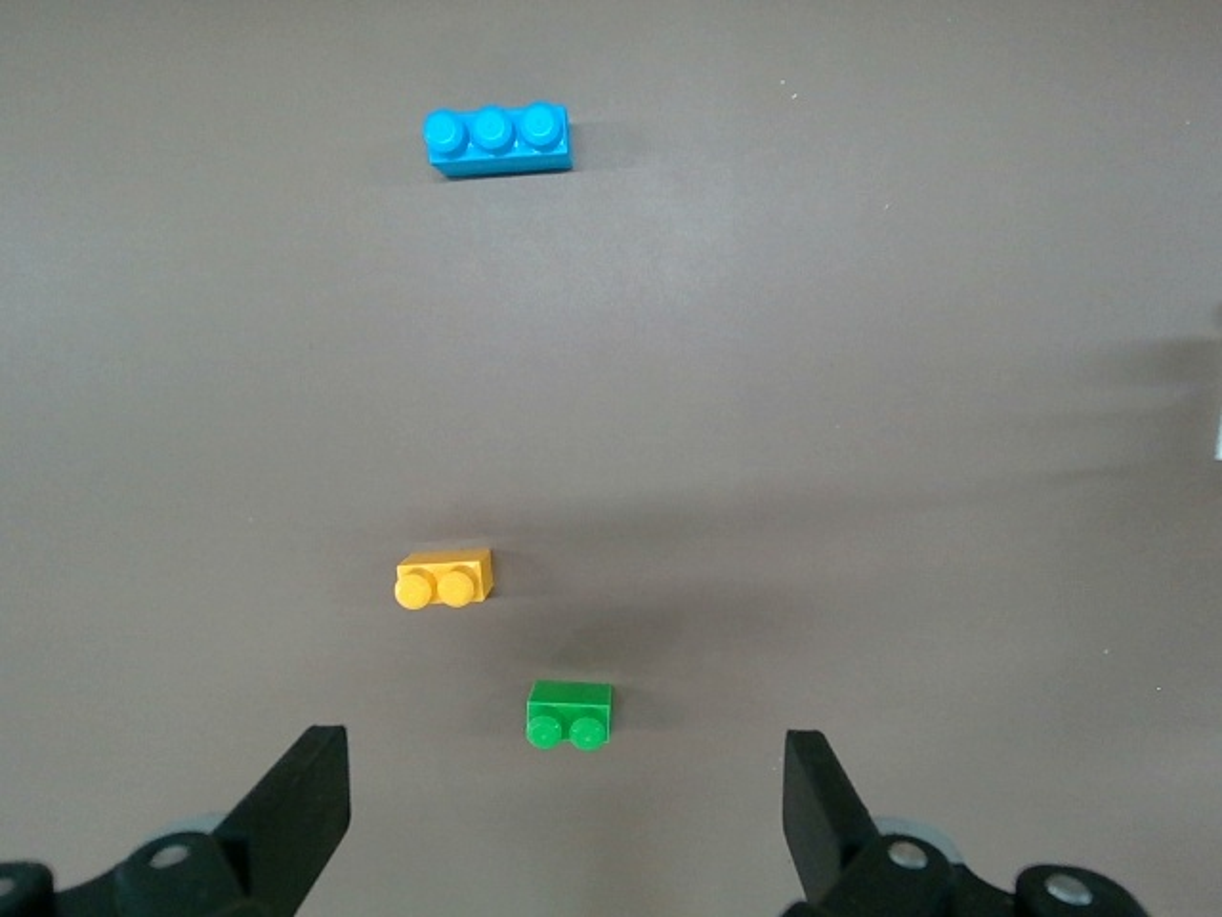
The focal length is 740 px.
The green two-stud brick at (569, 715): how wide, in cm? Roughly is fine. 6 cm
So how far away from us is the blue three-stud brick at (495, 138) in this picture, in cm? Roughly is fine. 48 cm
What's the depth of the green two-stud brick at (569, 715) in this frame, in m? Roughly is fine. 0.55 m
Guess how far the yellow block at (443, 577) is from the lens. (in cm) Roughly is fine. 53 cm
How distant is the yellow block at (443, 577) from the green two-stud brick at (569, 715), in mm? 140 mm
